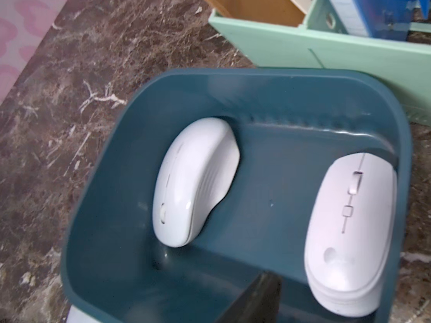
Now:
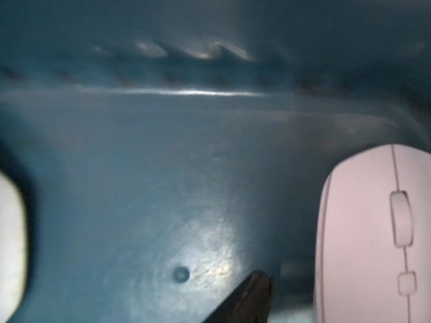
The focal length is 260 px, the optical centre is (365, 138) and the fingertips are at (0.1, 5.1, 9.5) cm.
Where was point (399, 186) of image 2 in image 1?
[359, 170]
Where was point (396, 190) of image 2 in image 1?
[357, 171]
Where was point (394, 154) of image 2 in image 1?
[363, 156]
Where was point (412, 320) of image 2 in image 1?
[345, 230]
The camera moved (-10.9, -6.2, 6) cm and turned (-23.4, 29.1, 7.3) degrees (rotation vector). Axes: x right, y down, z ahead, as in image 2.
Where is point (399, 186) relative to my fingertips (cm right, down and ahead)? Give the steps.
Match in image 1: (359, 170)
Lens distortion: small
With the camera's turn undone = (359, 170) rotated by (23.4, -29.1, -7.3) degrees = (205, 66)
Parallax in x = 205 - 399 = -194 px
Pixels from centre = 205 - 365 = -160 px
Depth = (focal length * move right - pixels from centre * move ahead) / parallax = (260 * (-10.9) - (-160) * 6) / (-194) = (-2834 - (-960)) / (-194) = -1874 / (-194) = 9.7 cm
Right of the camera = (x - centre x) * depth / focal length = (399 - 365) * 9.7 / 260 = 1.3 cm
Down from the camera = (y - centre y) * depth / focal length = (186 - 138) * 9.7 / 260 = 1.8 cm
Offset = (right, down, depth) - fingertips = (1.3, 1.8, 9.7) - (0.1, 5.1, 9.5) = (1.2, -3.3, 0.2) cm
Would closing now pinch that exact spot? no
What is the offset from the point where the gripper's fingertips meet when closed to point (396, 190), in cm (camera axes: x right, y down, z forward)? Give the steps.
Match in image 1: (357, 171)
Lens distortion: small
With the camera's turn undone = (357, 171) rotated by (23.4, -29.1, -7.3) degrees = (203, 68)
Parallax in x = 203 - 396 = -193 px
Pixels from centre = 203 - 365 = -162 px
Depth = (focal length * move right - pixels from centre * move ahead) / parallax = (260 * (-10.9) - (-162) * 6) / (-193) = (-2834 - (-972)) / (-193) = -1862 / (-193) = 9.6 cm
Right of the camera = (x - centre x) * depth / focal length = (396 - 365) * 9.6 / 260 = 1.1 cm
Down from the camera = (y - centre y) * depth / focal length = (190 - 138) * 9.6 / 260 = 1.9 cm
Offset = (right, down, depth) - fingertips = (1.1, 1.9, 9.6) - (0.1, 5.1, 9.5) = (1.0, -3.2, 0.1) cm
Would closing now pinch that exact spot? no
